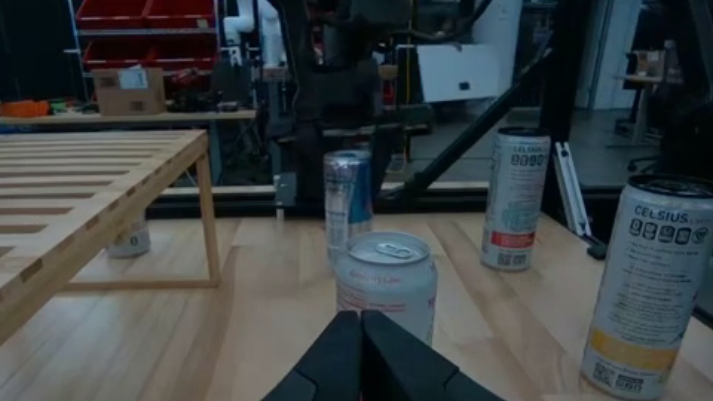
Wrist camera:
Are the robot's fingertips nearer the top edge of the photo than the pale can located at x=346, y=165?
No
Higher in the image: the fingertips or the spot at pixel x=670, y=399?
The fingertips
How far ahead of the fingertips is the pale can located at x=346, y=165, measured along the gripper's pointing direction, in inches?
15.8
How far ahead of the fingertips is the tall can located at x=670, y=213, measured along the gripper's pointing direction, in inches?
7.4
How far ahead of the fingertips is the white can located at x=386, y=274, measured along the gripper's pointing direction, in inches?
6.6
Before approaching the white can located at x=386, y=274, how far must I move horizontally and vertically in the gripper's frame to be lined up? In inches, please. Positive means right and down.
(1.1, 2.1)
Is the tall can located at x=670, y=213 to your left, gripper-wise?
No
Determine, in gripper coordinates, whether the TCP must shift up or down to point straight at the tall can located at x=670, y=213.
down
